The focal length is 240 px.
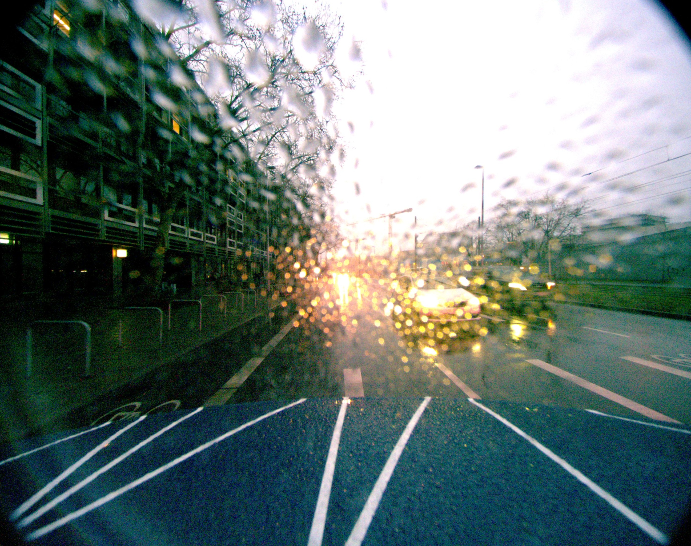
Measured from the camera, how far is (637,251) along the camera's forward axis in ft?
112

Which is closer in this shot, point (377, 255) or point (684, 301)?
point (684, 301)

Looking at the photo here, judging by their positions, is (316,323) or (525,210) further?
(525,210)

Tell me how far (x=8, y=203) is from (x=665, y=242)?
191 feet

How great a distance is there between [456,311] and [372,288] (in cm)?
1753

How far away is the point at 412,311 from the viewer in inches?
287

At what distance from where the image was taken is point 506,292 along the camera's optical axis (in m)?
10.1

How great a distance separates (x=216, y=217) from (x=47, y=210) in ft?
50.1

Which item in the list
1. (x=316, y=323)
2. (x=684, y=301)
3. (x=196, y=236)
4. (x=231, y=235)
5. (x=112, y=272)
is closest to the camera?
(x=316, y=323)

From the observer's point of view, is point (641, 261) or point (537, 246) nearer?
point (641, 261)

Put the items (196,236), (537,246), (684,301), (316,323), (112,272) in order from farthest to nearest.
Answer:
(537,246) > (196,236) > (112,272) > (684,301) > (316,323)

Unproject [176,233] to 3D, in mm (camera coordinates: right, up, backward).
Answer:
(-13307, 3255, -18983)

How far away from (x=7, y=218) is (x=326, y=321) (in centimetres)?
1393

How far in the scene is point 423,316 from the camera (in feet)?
22.1

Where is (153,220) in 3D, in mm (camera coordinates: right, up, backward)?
(-13216, 3801, -16593)

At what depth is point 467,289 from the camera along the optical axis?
649cm

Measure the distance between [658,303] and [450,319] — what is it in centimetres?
991

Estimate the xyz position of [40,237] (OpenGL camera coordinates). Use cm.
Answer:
(-1306, 163, -1034)

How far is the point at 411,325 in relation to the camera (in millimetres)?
7308

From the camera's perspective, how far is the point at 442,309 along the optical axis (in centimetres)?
681

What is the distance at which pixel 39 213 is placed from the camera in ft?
33.5

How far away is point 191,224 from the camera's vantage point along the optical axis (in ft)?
74.7

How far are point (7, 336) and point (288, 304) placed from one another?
9349 millimetres
